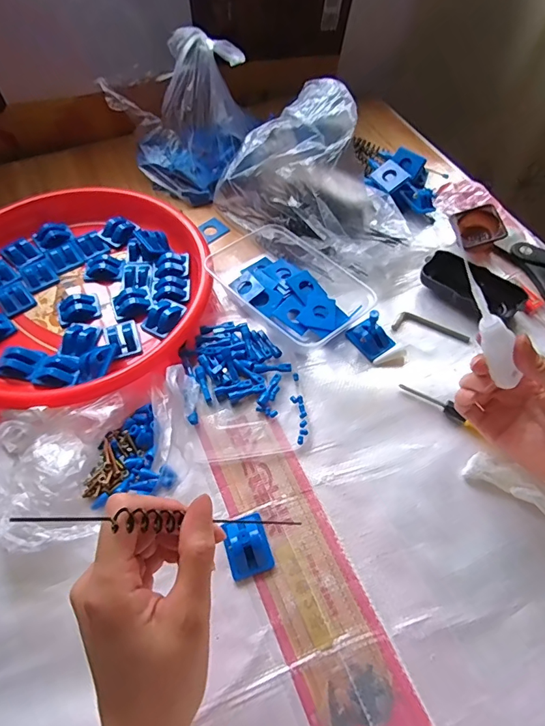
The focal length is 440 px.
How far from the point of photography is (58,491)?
354 mm

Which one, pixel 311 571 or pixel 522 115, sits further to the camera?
pixel 522 115

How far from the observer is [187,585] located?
0.23 m

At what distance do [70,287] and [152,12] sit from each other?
0.43 m

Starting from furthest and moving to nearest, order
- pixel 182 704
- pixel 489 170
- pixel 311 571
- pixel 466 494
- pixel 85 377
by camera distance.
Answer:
1. pixel 489 170
2. pixel 85 377
3. pixel 466 494
4. pixel 311 571
5. pixel 182 704

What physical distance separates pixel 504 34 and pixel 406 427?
939 millimetres

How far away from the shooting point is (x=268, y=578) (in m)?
0.35

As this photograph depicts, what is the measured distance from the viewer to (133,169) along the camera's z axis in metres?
0.64

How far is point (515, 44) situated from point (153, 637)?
1.19 metres

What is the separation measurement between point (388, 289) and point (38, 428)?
0.39 metres

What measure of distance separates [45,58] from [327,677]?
0.82m

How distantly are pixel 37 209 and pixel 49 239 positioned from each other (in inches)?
1.68

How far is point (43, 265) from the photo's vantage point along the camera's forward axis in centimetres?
52.1

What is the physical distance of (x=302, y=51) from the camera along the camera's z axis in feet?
2.36

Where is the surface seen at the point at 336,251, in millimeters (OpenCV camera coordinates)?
(73, -127, 507)

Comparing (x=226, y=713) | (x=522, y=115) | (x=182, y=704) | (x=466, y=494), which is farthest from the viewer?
(x=522, y=115)

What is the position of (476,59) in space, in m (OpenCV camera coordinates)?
(0.441, -0.655, 0.960)

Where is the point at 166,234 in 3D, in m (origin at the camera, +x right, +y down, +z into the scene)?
(-0.130, -0.158, 0.548)

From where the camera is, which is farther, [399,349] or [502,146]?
[502,146]

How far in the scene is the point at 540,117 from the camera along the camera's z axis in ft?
3.33

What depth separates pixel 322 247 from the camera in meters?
0.51

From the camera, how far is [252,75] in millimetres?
732

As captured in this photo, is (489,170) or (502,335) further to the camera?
(489,170)
